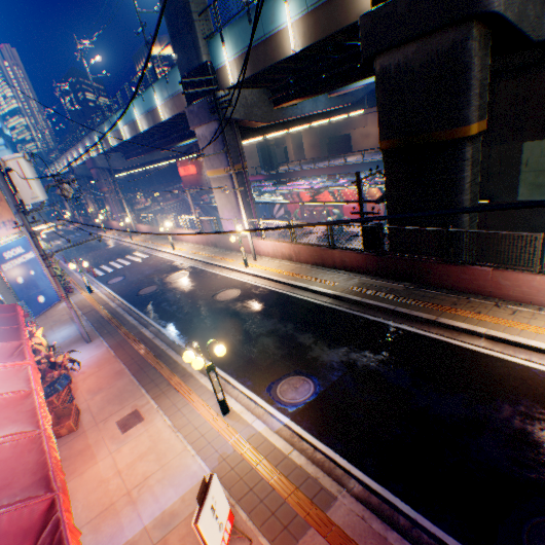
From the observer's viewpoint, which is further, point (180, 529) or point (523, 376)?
point (523, 376)

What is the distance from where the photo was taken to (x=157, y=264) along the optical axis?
79.1ft

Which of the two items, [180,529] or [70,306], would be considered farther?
[70,306]

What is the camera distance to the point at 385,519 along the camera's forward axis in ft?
18.7

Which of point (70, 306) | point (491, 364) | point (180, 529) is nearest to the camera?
point (180, 529)

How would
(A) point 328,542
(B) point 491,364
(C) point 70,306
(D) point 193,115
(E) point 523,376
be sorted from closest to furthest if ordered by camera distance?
(A) point 328,542
(E) point 523,376
(B) point 491,364
(C) point 70,306
(D) point 193,115

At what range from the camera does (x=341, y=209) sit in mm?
43982

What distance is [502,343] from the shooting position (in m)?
9.31

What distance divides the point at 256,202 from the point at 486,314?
2730 cm

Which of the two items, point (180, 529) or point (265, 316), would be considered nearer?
point (180, 529)

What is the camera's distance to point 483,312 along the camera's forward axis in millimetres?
10495

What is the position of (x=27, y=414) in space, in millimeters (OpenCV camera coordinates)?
(-3732, 2166, 4632)

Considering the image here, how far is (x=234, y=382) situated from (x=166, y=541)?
4.62 meters

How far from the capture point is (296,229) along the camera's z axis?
43.3 metres

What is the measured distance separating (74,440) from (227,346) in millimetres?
5509

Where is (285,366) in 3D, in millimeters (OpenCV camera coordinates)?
(374, 2990, 10223)

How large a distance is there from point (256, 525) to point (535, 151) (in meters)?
21.2

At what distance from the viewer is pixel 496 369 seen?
27.9 ft

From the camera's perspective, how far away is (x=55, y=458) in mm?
3862

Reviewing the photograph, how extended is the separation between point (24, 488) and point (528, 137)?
23.4m

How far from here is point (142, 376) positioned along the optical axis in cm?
1085

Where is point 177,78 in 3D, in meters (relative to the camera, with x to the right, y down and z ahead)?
(-6.65, -13.26, 23.29)

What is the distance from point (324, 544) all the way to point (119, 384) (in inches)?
323
